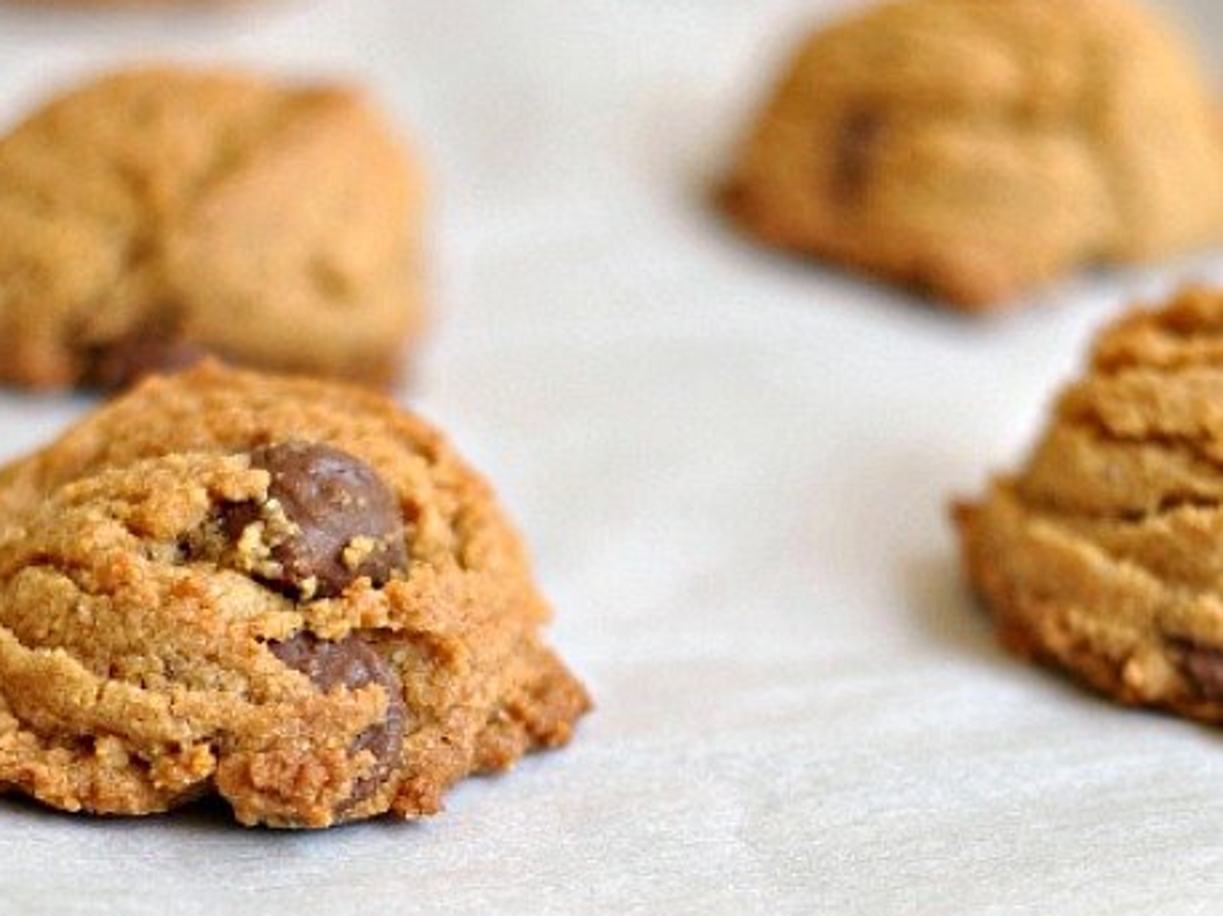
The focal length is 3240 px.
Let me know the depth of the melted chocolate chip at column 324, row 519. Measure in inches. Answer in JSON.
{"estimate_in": 9.7}

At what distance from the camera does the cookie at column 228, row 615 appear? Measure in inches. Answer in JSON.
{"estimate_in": 9.5}

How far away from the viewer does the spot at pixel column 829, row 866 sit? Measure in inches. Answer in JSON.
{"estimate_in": 9.7}

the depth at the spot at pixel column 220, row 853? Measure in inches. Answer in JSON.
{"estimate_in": 9.5}

